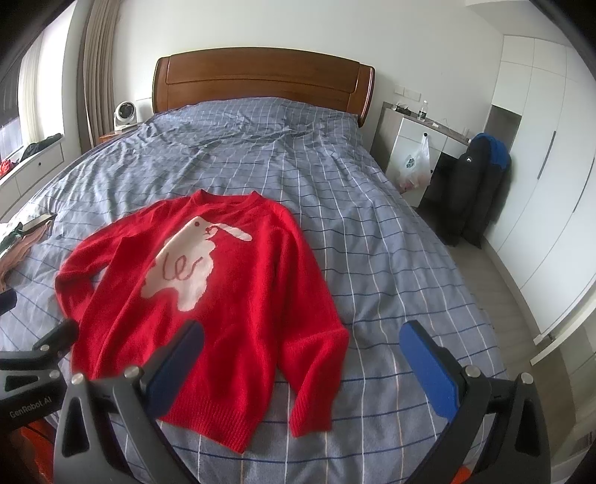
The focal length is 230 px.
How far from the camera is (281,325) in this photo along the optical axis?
1.006 ft

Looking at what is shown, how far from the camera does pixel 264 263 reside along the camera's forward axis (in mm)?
364

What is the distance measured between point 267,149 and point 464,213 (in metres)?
1.545

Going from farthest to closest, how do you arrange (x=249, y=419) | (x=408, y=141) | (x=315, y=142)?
(x=408, y=141) > (x=315, y=142) > (x=249, y=419)

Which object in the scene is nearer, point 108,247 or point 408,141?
point 108,247

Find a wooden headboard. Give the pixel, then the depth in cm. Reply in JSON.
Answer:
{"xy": [260, 82], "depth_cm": 134.7}

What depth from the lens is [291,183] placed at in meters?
0.635

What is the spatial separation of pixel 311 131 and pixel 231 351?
1289 mm

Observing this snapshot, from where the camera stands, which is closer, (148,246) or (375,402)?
(375,402)

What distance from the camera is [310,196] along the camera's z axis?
1.941ft

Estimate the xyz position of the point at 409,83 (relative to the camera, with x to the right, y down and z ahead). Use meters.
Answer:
(0.944, -1.488, 1.408)

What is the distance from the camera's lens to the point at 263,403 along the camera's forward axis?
22.2 centimetres

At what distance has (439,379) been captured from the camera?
6.6cm

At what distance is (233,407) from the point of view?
0.211 m

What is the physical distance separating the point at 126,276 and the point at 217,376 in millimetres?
239

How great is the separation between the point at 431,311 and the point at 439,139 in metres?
1.591

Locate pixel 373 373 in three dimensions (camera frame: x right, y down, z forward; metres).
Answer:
(0.098, 0.161, 0.269)

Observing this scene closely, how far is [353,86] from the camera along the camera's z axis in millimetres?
1406
